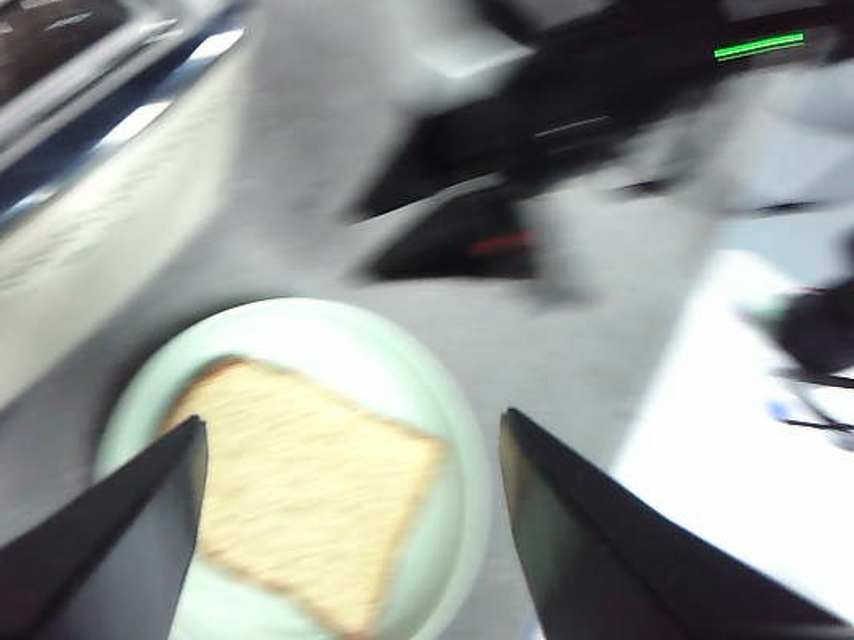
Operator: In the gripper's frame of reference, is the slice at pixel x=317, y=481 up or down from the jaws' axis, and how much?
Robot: down 7.2 inches
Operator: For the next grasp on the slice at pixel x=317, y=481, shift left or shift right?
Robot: left
